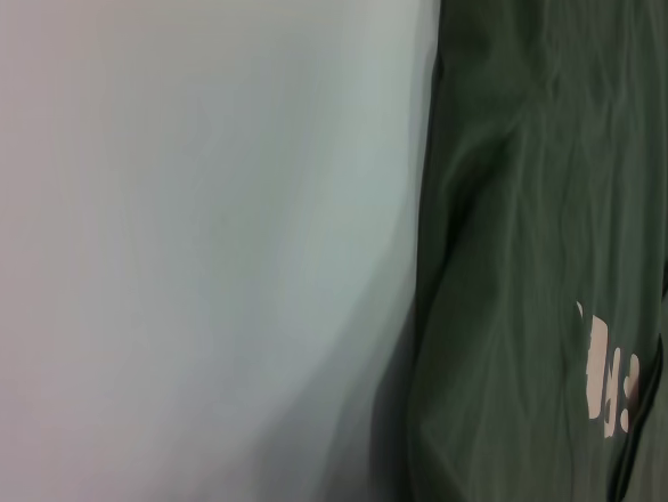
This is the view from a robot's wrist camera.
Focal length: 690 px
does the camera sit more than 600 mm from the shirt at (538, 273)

no

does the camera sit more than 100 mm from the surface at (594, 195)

yes

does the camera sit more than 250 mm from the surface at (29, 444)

no

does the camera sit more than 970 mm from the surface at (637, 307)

no

